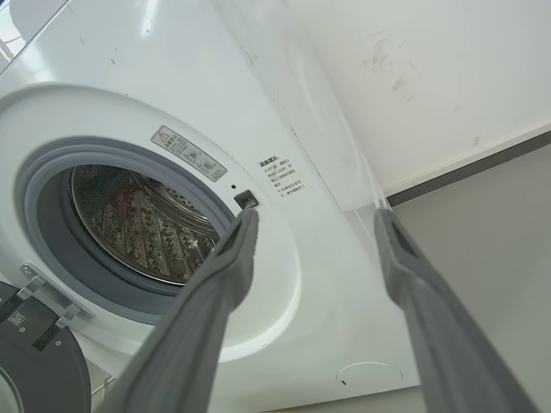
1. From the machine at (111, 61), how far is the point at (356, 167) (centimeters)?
42.6
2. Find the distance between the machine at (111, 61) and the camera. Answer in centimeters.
28.3
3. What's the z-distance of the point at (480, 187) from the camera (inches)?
32.0
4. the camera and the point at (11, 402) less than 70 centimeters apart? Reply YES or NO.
YES
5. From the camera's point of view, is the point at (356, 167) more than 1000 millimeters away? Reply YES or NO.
NO
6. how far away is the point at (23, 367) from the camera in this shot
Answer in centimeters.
48.5
